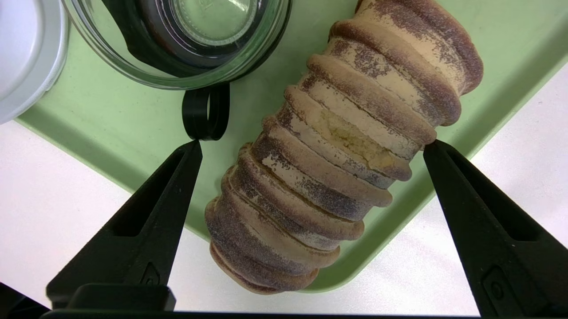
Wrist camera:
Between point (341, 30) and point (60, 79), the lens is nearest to point (341, 30).
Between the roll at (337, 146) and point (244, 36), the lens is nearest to the roll at (337, 146).
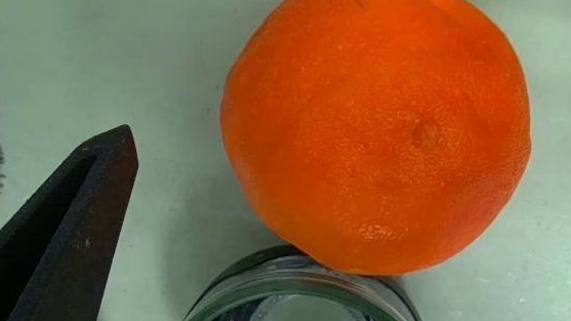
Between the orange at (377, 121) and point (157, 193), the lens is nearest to the orange at (377, 121).
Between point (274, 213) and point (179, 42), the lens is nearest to point (274, 213).
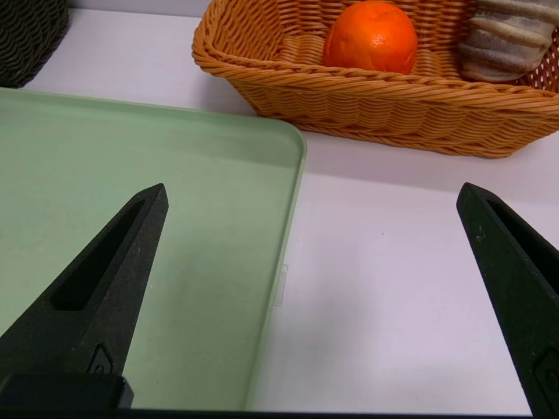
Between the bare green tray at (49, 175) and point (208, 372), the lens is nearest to point (208, 372).
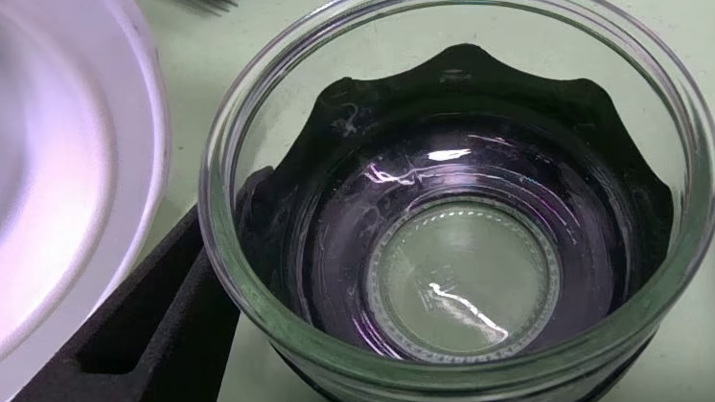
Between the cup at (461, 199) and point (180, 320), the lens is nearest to point (180, 320).
